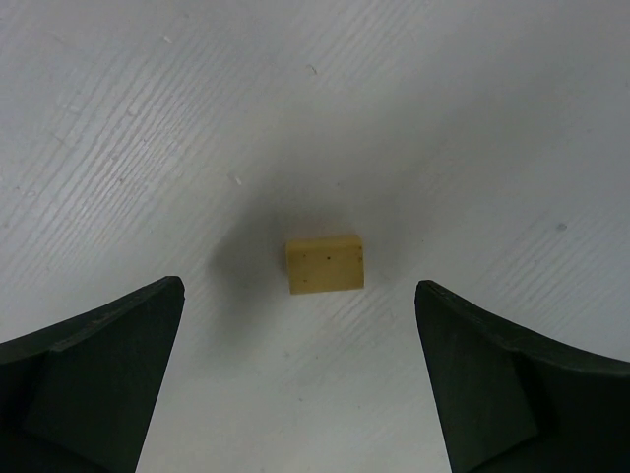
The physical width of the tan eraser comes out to 2.3 centimetres.
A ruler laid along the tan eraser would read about 3.2 centimetres.
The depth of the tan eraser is 16.0 centimetres.
